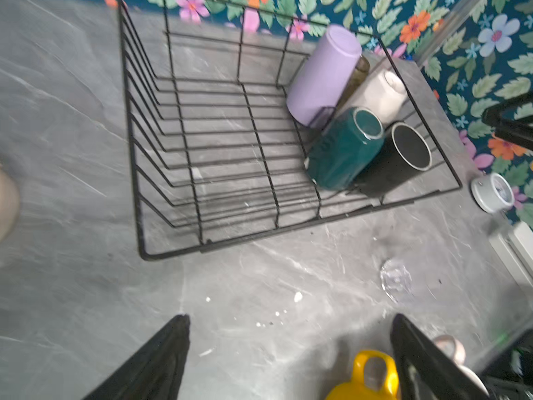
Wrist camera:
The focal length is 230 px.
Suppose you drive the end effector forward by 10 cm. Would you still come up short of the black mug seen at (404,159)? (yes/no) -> Yes
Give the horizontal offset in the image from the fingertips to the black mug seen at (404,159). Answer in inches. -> Right 6.4 in
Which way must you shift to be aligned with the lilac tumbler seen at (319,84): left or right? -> Right
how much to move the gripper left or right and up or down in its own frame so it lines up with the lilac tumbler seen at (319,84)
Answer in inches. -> Right 1.9 in / up 2.9 in
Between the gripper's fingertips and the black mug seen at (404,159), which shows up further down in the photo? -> The gripper's fingertips
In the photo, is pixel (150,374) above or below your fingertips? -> Below
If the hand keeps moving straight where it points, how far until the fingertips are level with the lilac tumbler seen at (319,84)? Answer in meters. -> Roughly 0.330 m
